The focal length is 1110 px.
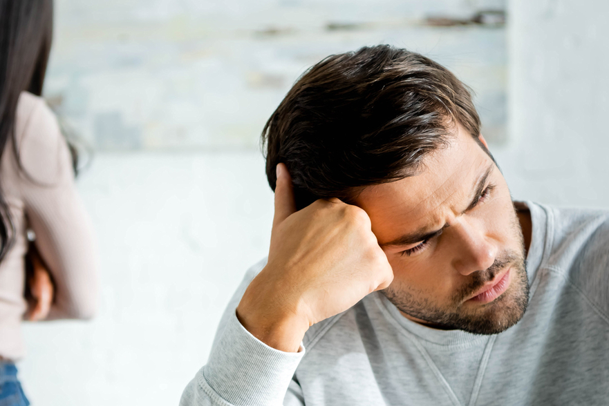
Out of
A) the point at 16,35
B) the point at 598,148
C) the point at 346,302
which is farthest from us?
the point at 598,148

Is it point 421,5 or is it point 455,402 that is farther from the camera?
point 421,5

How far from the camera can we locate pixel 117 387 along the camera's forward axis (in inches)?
119

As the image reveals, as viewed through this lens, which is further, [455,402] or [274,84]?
[274,84]

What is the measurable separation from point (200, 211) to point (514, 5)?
3.15 ft

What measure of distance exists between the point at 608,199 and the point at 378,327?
1.67m

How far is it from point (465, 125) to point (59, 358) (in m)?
2.06

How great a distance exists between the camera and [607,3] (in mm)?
2842

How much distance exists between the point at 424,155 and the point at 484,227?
0.11m

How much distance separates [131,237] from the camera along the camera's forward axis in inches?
119

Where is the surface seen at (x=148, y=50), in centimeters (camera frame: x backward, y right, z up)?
(-299, -42, 41)

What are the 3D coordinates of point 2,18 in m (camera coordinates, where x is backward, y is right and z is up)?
(-1.74, -0.47, 0.29)

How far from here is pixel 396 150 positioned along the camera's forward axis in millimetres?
1183

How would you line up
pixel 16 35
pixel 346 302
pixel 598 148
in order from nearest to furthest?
pixel 346 302 → pixel 16 35 → pixel 598 148

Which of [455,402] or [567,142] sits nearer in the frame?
[455,402]

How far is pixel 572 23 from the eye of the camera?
2853 mm

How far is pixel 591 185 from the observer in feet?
9.31

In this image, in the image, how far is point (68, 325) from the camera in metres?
3.05

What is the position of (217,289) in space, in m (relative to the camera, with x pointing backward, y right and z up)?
(-2.98, -0.23, -0.23)

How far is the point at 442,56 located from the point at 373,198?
1.72 m

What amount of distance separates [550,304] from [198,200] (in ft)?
5.96

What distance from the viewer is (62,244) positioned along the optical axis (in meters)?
1.80

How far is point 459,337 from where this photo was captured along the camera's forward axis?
4.16ft
